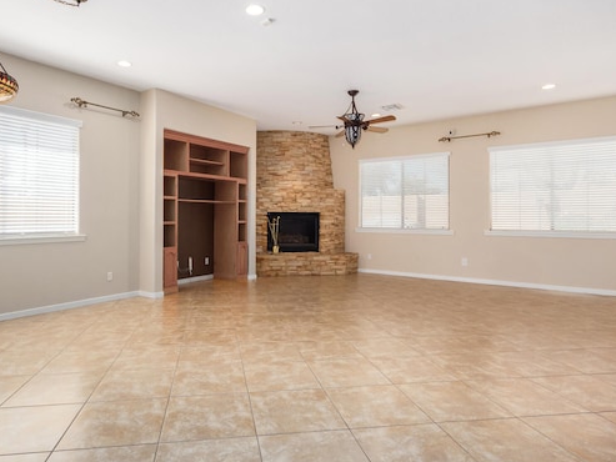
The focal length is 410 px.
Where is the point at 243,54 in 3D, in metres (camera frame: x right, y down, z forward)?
(-0.72, -1.95, 4.47)

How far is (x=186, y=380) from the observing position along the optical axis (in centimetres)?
289

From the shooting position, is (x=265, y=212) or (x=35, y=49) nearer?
(x=35, y=49)

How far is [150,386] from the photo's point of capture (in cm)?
277

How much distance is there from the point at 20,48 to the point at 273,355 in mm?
4127

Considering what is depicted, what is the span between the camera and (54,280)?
4938 mm

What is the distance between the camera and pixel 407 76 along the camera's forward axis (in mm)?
5264

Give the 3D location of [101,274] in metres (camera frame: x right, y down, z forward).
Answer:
(-2.77, 0.58, 5.46)

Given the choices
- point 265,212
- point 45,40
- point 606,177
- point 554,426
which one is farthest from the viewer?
point 265,212

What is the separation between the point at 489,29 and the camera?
3.94 meters

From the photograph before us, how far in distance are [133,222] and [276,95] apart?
9.11ft

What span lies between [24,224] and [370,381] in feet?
13.9

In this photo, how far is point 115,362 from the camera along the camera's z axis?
3.23 meters

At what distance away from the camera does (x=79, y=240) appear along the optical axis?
203 inches

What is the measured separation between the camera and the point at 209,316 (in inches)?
188

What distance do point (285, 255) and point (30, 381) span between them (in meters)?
5.45

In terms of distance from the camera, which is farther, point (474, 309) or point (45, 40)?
point (474, 309)

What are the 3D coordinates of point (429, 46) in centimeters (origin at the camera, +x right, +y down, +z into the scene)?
(126, -193, 433)

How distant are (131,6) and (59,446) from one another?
3.30 metres

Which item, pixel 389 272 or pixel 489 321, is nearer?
pixel 489 321

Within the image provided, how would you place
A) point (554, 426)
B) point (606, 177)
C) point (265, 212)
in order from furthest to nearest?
point (265, 212)
point (606, 177)
point (554, 426)

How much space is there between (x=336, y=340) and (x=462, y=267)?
4.41 metres

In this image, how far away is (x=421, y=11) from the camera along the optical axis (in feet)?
11.7
